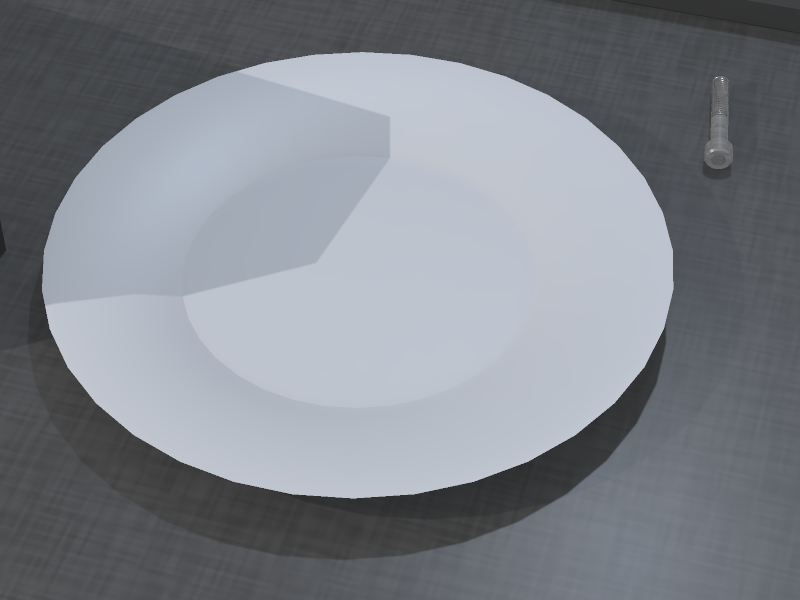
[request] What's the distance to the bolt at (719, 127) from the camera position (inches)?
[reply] About 26.0 inches
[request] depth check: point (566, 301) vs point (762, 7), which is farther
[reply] Point (762, 7)
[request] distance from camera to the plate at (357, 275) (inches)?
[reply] About 24.3 inches
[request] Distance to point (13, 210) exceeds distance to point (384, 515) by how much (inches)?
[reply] About 3.4 inches
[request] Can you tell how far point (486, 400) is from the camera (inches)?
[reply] About 22.6 inches
